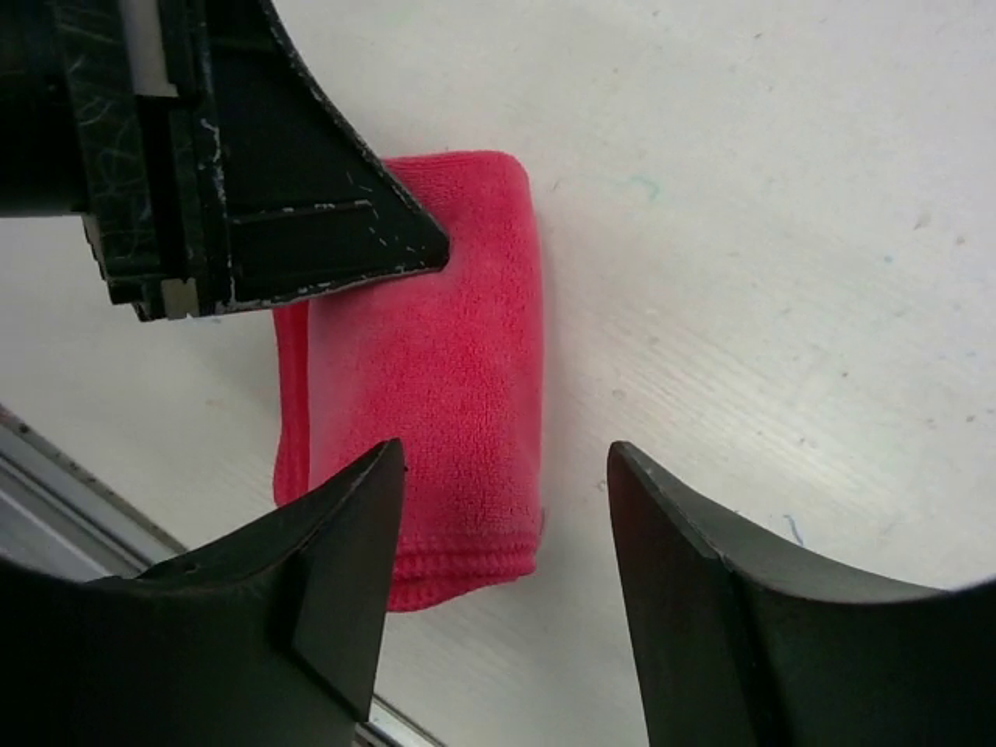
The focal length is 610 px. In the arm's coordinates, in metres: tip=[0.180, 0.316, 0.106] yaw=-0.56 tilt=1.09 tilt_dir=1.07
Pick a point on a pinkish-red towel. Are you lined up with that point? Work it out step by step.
Pinkish-red towel: at (427, 358)
Where the gripper would land if it went straight down: (521, 467)
Error right in the picture ≈ -0.028 m
Error up in the picture ≈ 0.033 m
Picture right, in the arm's axes = (cos(yaw), sin(yaw)) = (cos(-0.56), sin(-0.56)) = (0.847, -0.531)
Picture up, in the arm's axes = (-sin(yaw), cos(yaw)) = (0.531, 0.847)
Move = error right · picture right + error up · picture up = -0.028 · (0.847, -0.531) + 0.033 · (0.531, 0.847) = (-0.006, 0.043) m
Target = tip + move = (0.180, 0.316) + (-0.006, 0.043) = (0.174, 0.359) m
Distance to move = √((-0.006)² + 0.043²) = 0.043 m
Lined up (within 0.02 m)? 0.043 ≥ 0.02, so no
